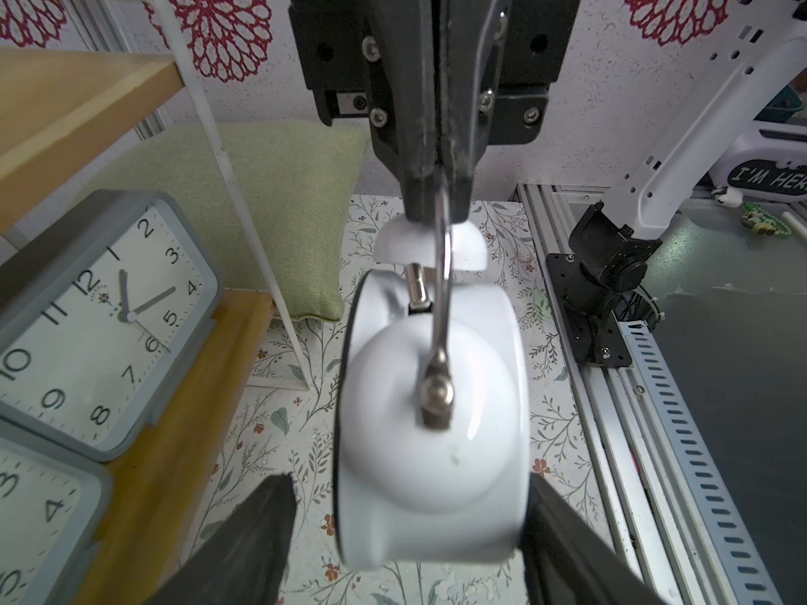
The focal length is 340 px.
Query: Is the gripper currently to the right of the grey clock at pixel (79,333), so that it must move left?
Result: Yes.
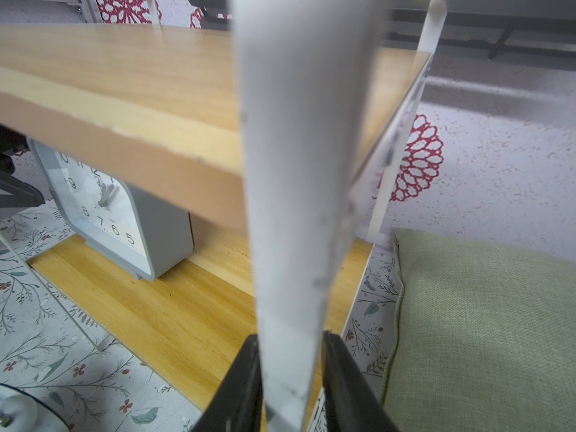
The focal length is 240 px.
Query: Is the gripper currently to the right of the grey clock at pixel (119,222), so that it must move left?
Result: Yes.
